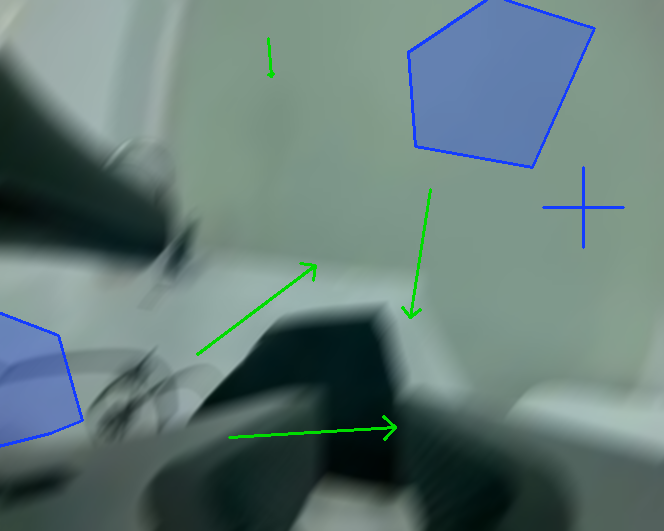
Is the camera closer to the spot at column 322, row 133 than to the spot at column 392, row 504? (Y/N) N
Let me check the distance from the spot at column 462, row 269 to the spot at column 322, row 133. 0.468 metres
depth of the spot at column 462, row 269 0.666 metres
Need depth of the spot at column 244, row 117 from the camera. 0.672 metres
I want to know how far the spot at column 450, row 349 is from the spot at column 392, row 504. 0.595 metres
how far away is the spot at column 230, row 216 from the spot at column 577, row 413 0.951 metres
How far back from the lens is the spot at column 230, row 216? 0.726 metres
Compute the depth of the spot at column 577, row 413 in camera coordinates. 0.495 metres
